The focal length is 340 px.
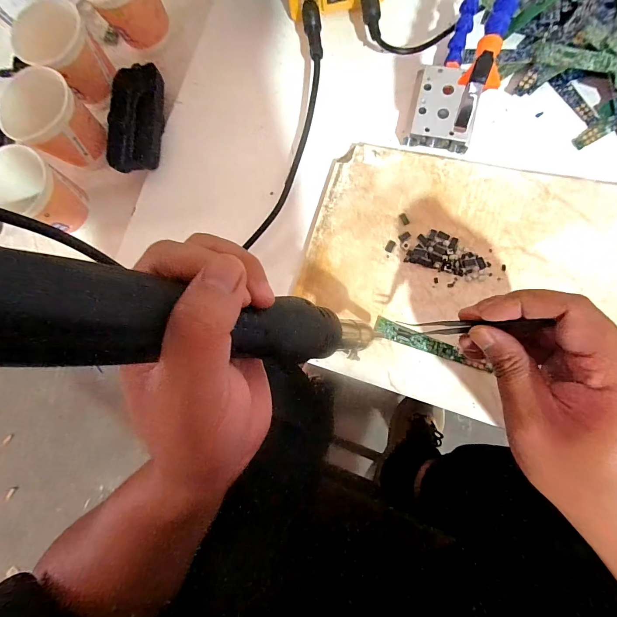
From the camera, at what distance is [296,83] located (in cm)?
34.3

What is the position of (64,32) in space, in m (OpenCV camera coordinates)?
(-0.228, -0.257, 0.314)

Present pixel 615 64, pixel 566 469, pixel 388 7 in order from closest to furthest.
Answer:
pixel 566 469
pixel 615 64
pixel 388 7

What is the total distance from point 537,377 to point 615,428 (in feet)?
0.14

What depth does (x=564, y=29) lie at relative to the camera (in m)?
0.30

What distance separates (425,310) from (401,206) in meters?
0.10

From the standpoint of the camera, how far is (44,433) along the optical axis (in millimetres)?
1101

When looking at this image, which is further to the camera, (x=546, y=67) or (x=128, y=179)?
(x=128, y=179)

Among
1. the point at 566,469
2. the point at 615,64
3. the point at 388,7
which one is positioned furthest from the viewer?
the point at 388,7

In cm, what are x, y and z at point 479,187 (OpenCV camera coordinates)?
(15.3, -10.8, 30.1)

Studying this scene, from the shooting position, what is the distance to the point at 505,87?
1.043 ft

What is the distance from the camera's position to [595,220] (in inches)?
11.18

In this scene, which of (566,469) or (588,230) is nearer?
(566,469)

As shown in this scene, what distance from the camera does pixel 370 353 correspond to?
293 millimetres

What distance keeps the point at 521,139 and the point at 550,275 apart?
131 mm

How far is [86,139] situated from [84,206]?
0.217 feet

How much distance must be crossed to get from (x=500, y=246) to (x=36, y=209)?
0.41 metres

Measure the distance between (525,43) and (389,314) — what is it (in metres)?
0.28

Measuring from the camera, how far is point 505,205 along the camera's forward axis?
297 millimetres

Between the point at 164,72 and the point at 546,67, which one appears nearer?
the point at 546,67

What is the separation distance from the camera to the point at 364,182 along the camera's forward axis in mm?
311

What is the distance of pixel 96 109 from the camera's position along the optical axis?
371mm

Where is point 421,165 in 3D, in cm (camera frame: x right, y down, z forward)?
(10.3, -13.0, 30.8)
